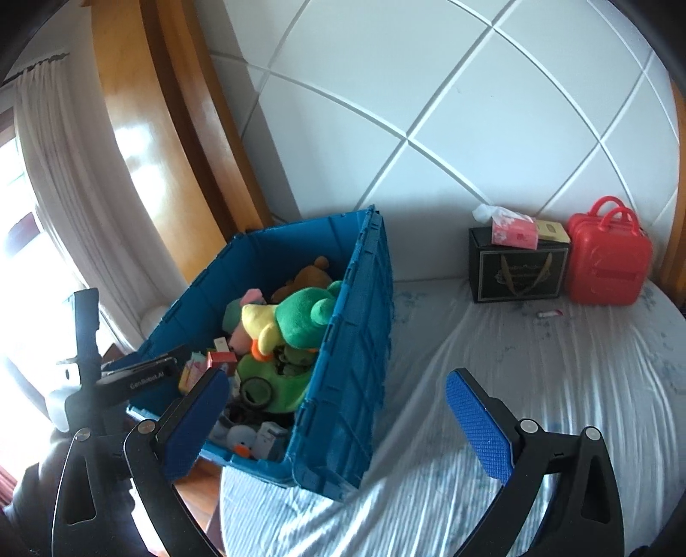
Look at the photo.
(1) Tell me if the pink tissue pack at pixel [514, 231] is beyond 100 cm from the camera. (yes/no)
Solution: no
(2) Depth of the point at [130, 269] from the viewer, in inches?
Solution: That's 43.7 in.
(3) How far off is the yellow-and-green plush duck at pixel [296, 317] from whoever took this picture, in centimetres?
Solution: About 37.9 cm.
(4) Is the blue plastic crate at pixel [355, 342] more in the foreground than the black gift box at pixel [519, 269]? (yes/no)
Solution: yes
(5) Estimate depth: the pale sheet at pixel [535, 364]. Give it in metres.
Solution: Roughly 0.459 m.
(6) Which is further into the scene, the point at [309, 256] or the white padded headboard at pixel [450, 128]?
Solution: The point at [309, 256] is deeper.
